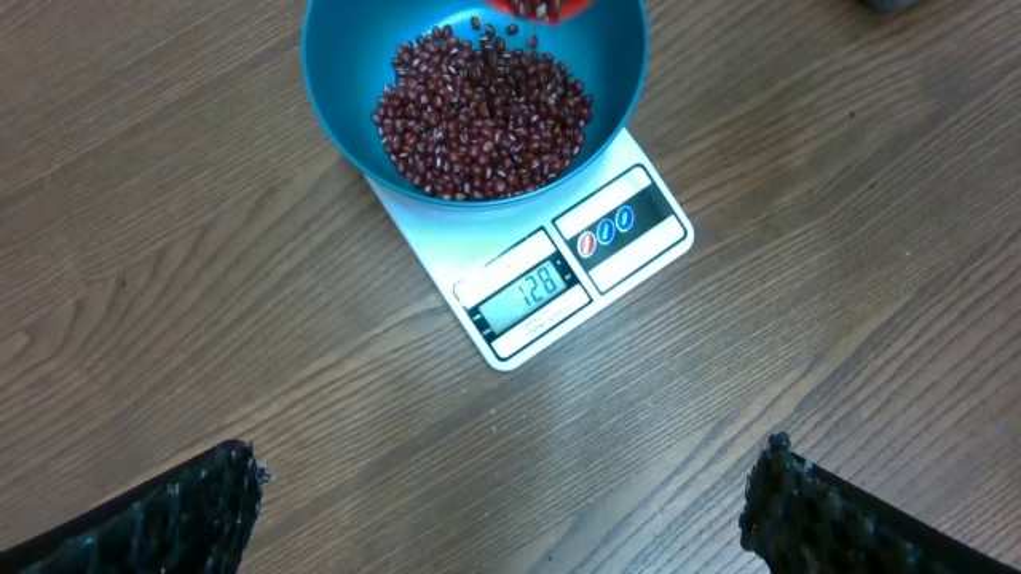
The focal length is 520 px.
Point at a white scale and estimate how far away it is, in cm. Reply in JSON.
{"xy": [533, 262], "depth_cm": 31.6}
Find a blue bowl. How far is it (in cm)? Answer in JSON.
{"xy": [356, 29], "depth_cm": 28.2}
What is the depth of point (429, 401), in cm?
32.4
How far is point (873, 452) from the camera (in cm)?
31.8
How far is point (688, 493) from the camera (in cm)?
31.5
